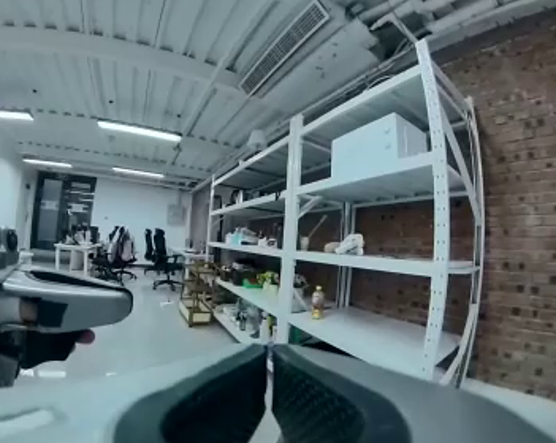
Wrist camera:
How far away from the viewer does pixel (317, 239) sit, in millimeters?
Its depth is about 2266 millimeters.
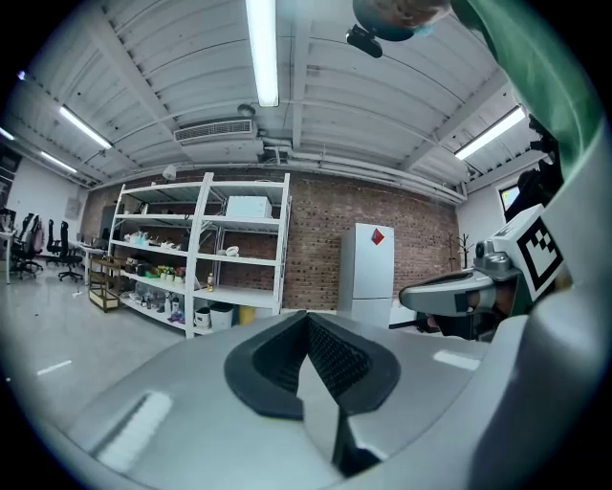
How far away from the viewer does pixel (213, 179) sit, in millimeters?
Its depth is about 2111 millimeters.
